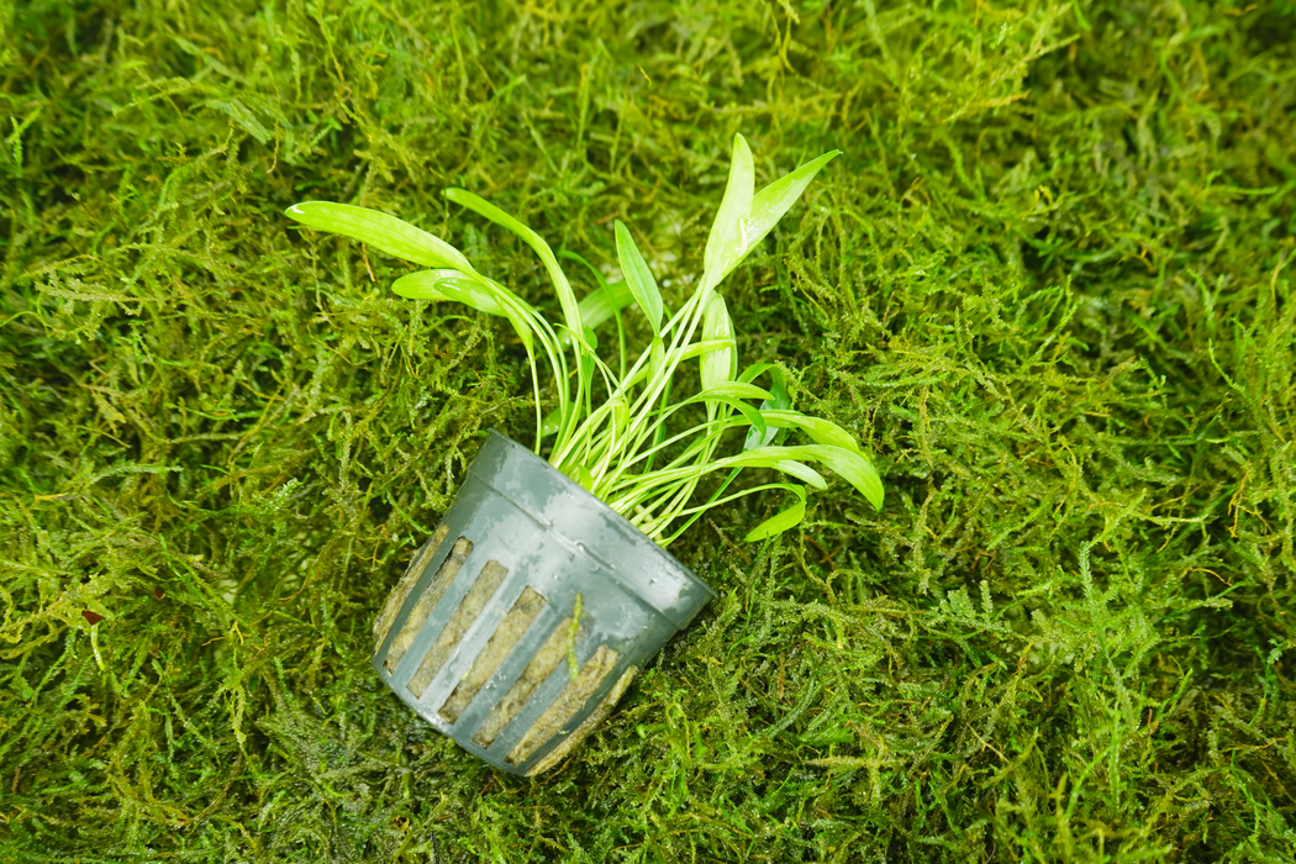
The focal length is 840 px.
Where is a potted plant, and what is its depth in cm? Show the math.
Pixel: (593, 493)
Edges: (473, 752), (737, 140)
Apparent size = √((737 − 473)² + (752 − 140)²) = 667 px
Physical size ≈ 12.2 cm
Distance from the camera = focal length × physical size / apparent size = 840 × 12.2 / 667 = 15.4 cm
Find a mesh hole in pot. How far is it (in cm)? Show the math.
Pixel: (428, 601)
Edges: (386, 669), (467, 538)
Apparent size = √((467 − 386)² + (669 − 538)²) = 154 px
Physical size ≈ 2.8 cm
Distance from the camera = focal length × physical size / apparent size = 840 × 2.8 / 154 = 15.3 cm
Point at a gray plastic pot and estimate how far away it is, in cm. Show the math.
Pixel: (528, 612)
Edges: (438, 727), (610, 509)
Apparent size = √((610 − 438)² + (727 − 509)²) = 278 px
Physical size ≈ 4.9 cm
Distance from the camera = focal length × physical size / apparent size = 840 × 4.9 / 278 = 14.8 cm
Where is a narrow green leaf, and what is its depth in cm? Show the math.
Pixel: (380, 233)
Edges: (293, 205), (472, 265)
Apparent size = √((472 − 293)² + (265 − 205)²) = 189 px
Physical size ≈ 3.4 cm
Distance from the camera = focal length × physical size / apparent size = 840 × 3.4 / 189 = 15.1 cm
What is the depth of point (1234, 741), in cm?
16.7
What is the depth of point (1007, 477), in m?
0.173
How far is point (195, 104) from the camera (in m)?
0.178
